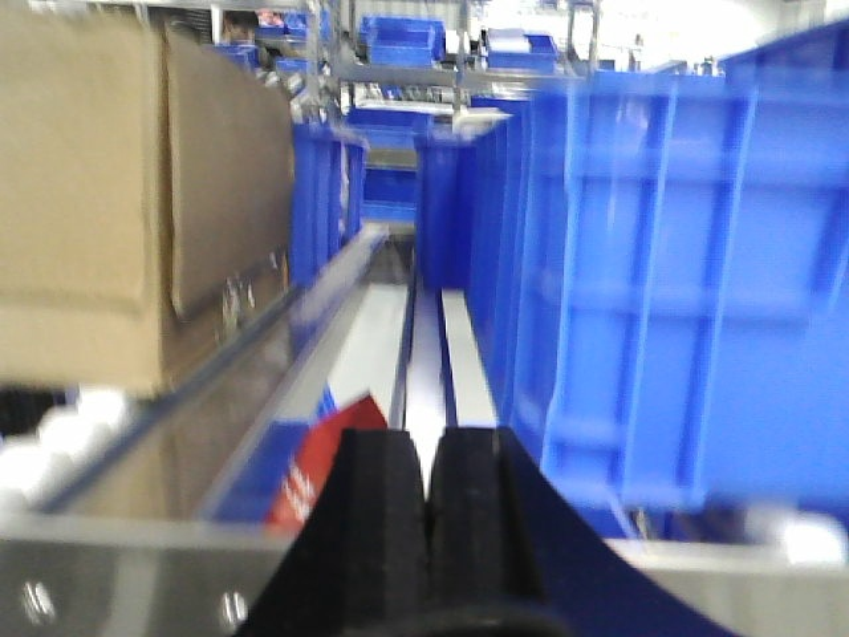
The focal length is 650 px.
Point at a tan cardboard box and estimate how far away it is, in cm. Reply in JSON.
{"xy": [149, 158], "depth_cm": 33.4}
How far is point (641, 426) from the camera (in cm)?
26.4
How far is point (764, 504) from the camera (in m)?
0.29
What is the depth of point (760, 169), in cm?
24.4
